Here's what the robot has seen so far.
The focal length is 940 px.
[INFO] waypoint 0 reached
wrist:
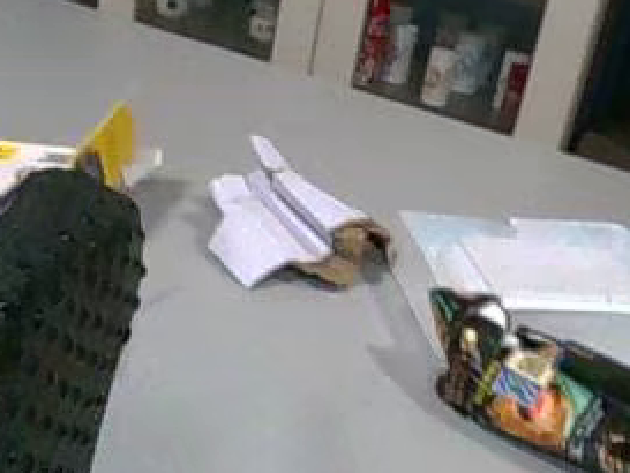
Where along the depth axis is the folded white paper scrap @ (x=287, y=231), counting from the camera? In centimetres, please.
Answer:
48.9 cm
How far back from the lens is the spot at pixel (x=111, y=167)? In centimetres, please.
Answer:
47.5 cm
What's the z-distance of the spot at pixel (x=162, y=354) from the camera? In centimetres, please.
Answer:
40.3 cm
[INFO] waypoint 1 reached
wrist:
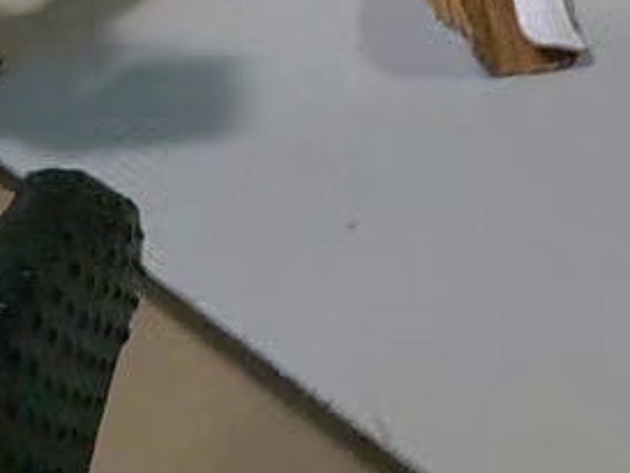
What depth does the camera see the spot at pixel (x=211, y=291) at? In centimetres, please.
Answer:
22.1 cm
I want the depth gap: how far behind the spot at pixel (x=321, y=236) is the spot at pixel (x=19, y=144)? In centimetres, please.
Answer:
4.6 cm
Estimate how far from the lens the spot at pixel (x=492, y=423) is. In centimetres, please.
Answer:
18.4 cm
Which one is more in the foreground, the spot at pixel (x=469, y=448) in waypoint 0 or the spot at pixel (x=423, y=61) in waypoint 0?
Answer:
the spot at pixel (x=469, y=448) in waypoint 0
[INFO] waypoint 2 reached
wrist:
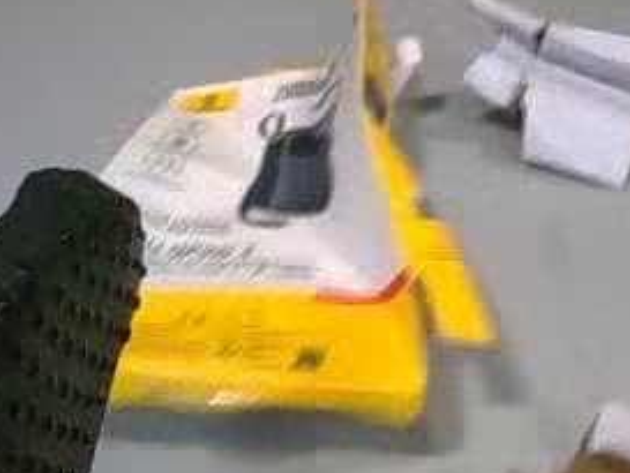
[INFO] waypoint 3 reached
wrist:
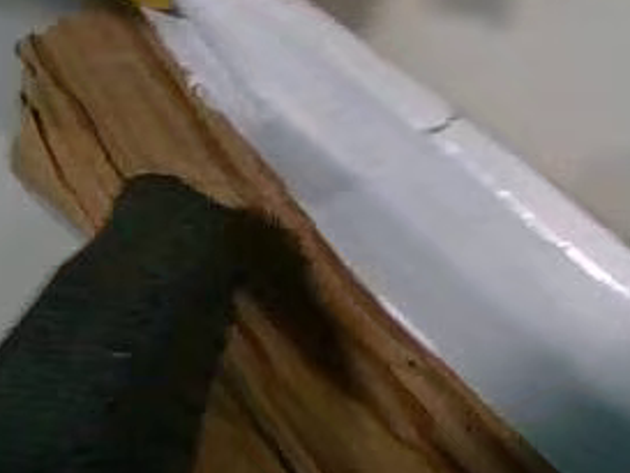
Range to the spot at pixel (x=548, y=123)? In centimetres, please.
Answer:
10.4 cm
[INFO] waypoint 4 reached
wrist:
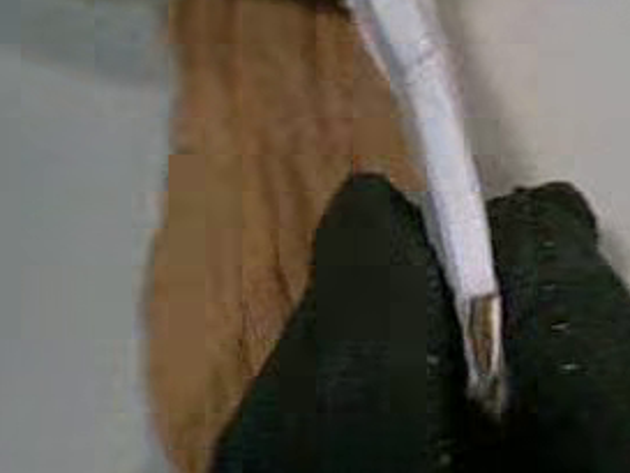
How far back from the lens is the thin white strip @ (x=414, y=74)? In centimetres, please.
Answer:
9.1 cm
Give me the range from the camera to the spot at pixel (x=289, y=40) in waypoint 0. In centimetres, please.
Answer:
126.5 cm
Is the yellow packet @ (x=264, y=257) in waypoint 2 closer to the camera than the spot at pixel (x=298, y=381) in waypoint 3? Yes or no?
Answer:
no
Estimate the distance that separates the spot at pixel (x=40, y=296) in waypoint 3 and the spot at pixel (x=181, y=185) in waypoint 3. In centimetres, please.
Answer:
1.9 cm
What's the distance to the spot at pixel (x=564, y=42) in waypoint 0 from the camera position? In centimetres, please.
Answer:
110.4 cm
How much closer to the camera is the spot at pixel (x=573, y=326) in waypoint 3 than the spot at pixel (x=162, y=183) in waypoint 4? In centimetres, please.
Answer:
3.4 cm
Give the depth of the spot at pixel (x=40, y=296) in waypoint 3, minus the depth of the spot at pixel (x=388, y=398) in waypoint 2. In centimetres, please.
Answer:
-13.4 cm
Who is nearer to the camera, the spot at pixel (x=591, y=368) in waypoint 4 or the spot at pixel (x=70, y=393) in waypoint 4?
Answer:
the spot at pixel (x=591, y=368) in waypoint 4
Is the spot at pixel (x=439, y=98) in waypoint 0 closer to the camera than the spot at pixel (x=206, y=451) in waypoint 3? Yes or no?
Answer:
no
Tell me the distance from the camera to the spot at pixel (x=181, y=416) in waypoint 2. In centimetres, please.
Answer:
25.5 cm
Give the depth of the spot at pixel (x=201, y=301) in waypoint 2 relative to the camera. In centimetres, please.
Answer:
24.1 cm
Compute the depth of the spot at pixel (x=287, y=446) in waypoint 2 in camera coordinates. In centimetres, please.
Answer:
24.2 cm
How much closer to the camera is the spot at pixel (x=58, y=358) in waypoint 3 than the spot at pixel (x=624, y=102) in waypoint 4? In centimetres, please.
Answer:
4.3 cm
